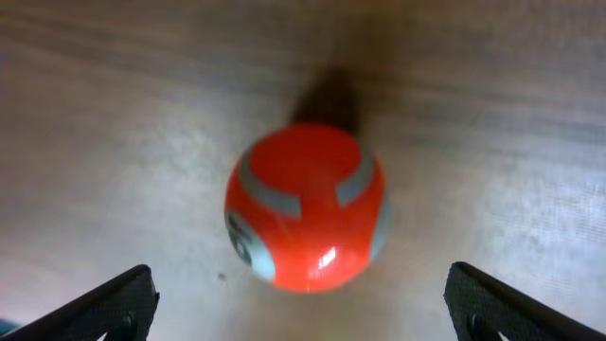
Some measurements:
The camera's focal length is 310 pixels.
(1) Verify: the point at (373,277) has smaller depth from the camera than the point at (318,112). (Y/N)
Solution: N
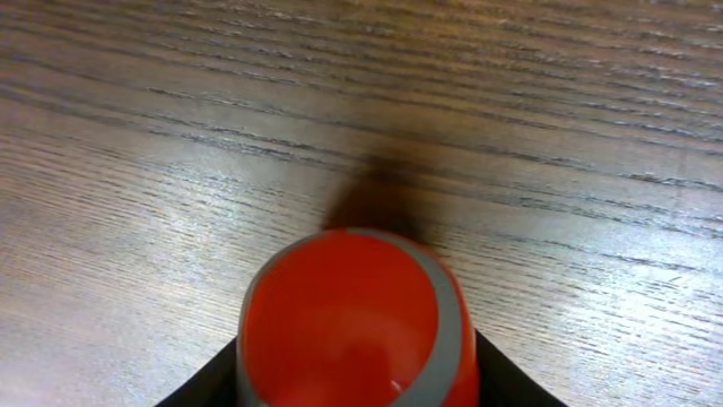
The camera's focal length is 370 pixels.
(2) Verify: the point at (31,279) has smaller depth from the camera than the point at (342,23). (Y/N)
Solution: N
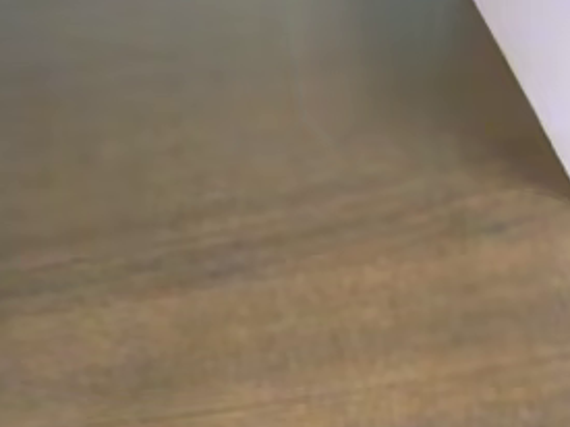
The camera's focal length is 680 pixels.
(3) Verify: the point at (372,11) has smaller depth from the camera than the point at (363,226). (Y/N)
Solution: N
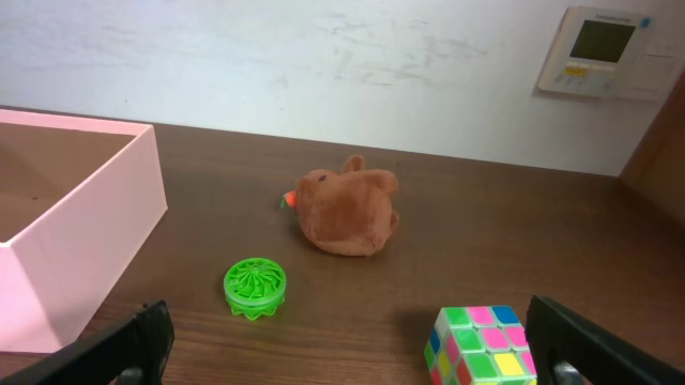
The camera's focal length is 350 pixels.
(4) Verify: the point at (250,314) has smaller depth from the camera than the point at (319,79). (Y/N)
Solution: Y
